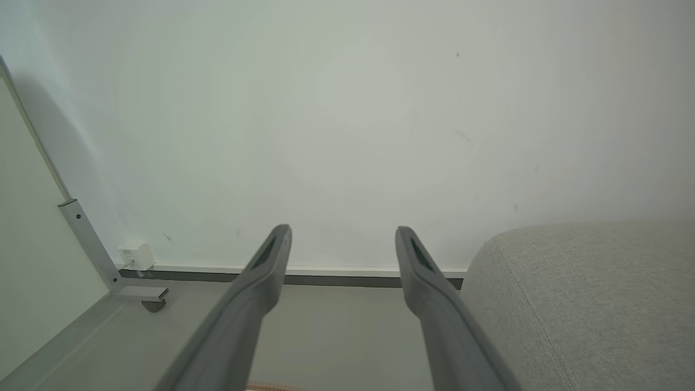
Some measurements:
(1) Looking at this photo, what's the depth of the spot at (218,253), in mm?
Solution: 870 millimeters
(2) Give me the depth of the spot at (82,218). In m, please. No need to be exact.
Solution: 0.71 meters
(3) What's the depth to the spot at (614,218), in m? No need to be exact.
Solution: 0.59 meters
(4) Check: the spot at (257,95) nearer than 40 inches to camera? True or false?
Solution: True
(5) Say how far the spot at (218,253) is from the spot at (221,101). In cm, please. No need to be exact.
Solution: 48 centimeters
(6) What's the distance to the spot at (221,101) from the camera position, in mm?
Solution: 633 millimeters
